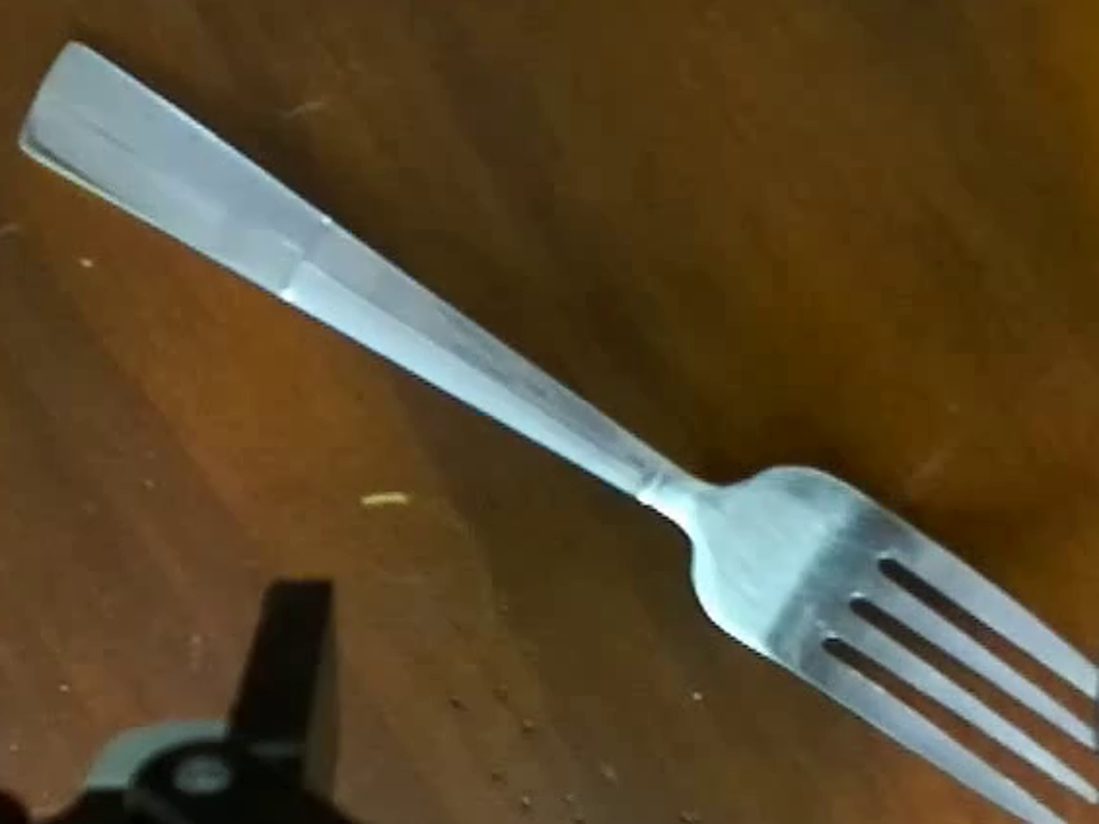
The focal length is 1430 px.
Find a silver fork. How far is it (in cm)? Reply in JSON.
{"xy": [821, 572], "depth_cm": 20.9}
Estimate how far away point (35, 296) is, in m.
0.228
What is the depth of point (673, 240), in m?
0.211
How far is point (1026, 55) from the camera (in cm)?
20.0
